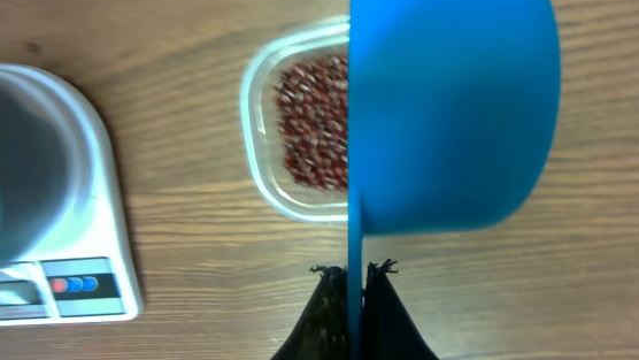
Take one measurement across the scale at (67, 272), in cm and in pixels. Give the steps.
Real size ≈ 20.3 cm
Opposite edges: (71, 85), (71, 322)
Apparent size = 322 - 85 = 237 px
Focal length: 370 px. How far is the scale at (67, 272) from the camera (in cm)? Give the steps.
Depth = focal length * real size / apparent size = 370 * 20.3 / 237 = 31.7 cm
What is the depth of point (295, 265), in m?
0.307
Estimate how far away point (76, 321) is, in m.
0.320
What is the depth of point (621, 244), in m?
0.277
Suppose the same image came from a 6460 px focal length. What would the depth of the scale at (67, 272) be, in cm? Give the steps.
Depth = focal length * real size / apparent size = 6460 * 20.3 / 237 = 553.3 cm
